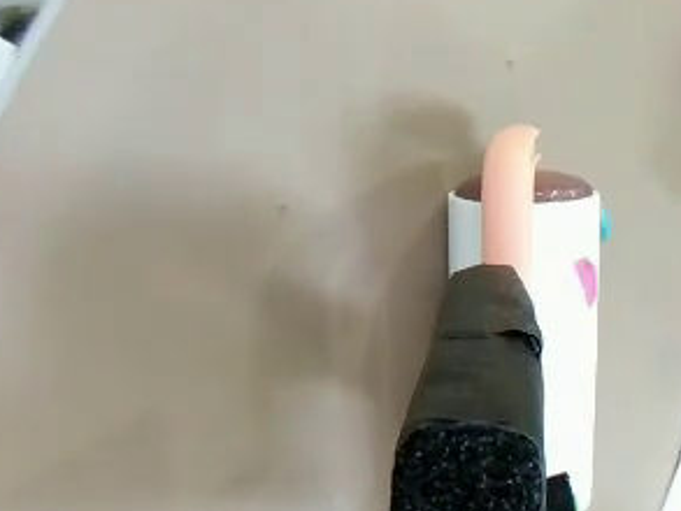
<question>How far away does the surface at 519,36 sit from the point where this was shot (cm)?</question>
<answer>approx. 26.7 centimeters</answer>
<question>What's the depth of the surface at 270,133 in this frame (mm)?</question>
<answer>approx. 216 millimeters</answer>
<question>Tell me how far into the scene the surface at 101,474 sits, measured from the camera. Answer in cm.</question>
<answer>approx. 19.6 centimeters</answer>
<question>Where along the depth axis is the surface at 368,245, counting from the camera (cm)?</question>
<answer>approx. 24.0 centimeters</answer>
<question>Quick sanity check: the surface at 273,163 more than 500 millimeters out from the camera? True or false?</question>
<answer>false</answer>
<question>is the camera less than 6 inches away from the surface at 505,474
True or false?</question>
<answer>true</answer>
